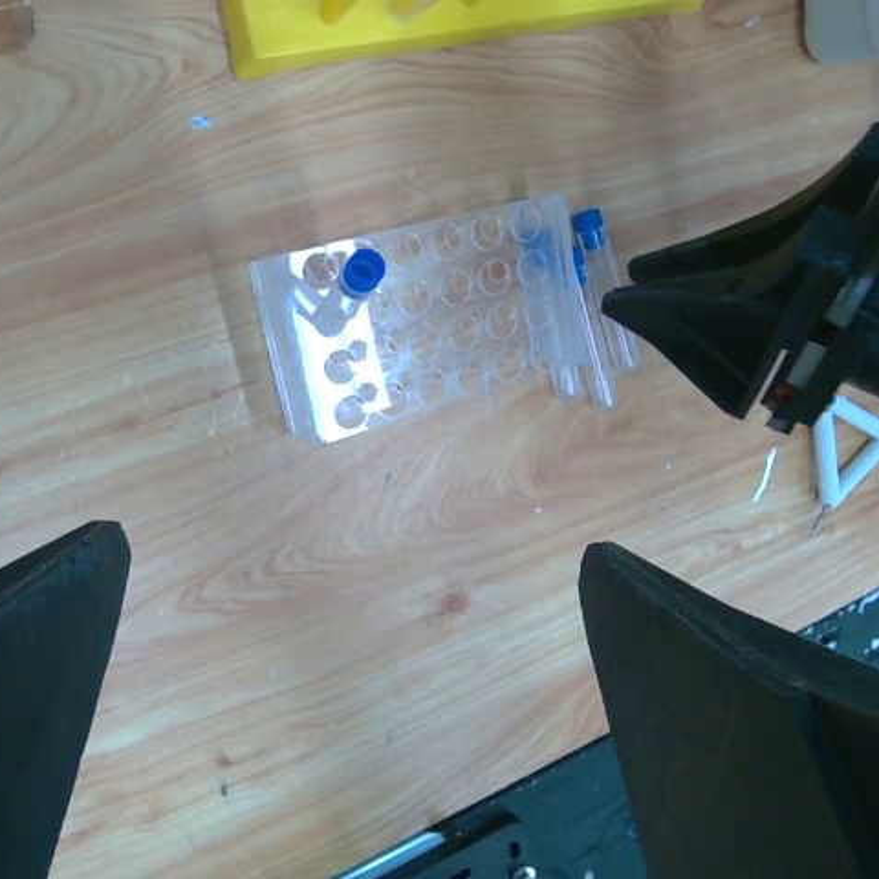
Input: If the two objects were actually the same size, which would look bigger in the image, the blue cap at (363, 275) or the small white triangle at (837, 480)?
1) the blue cap
2) the small white triangle
Output: 1) the blue cap
Input: With the photo rotated by two full turns, is the blue cap at (363, 275) to the left or right of the small white triangle at (837, 480)?
1) right
2) left
Output: 2) left
Input: First claim: the blue cap at (363, 275) is not nearer the camera than the small white triangle at (837, 480). Second claim: the small white triangle at (837, 480) is not nearer the camera than the blue cap at (363, 275). Which is accurate, the first claim or the second claim?
1) the first claim
2) the second claim
Output: 2) the second claim
Input: If a scanner swept across the photo starting from its right edge, which would it reach first, the blue cap at (363, 275) or the small white triangle at (837, 480)?
1) the blue cap
2) the small white triangle
Output: 2) the small white triangle
